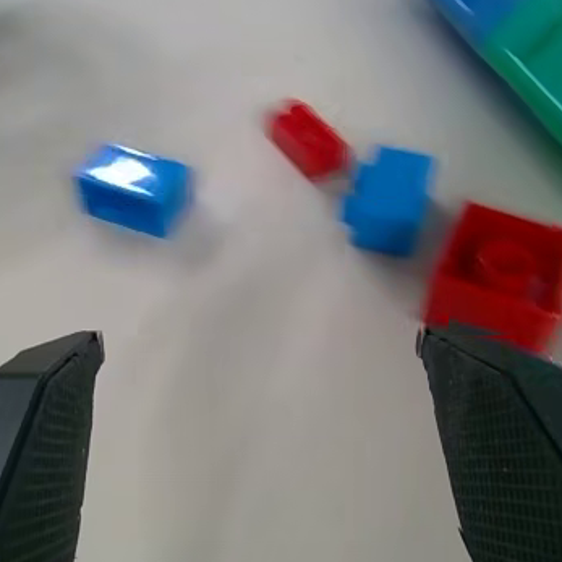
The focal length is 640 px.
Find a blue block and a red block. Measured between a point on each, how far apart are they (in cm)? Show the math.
Blue block: at (131, 188), depth ≈ 20.4 cm
Red block: at (502, 281), depth ≈ 17.0 cm
Difference in the image plane ≈ 10.8 cm
Depth difference = 20.4 − 17.0 = 3.4 cm
Straight-line distance = √(difference in the image plane² + depth difference²) = √(10.8² + 3.4²) = 11.3 cm
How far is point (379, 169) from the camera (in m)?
0.202
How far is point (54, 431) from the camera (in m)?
0.076
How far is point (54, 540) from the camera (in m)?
0.075
